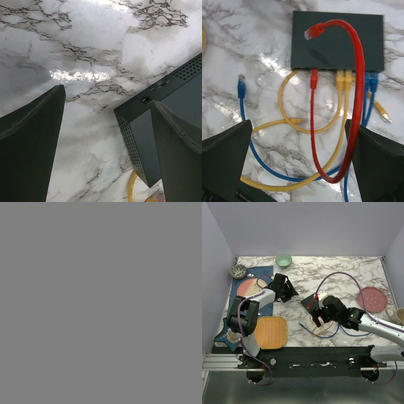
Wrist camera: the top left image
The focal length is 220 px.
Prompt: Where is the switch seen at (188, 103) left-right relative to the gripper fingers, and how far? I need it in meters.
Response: 0.080 meters right

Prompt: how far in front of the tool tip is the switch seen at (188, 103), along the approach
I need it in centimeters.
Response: 4.2 centimeters

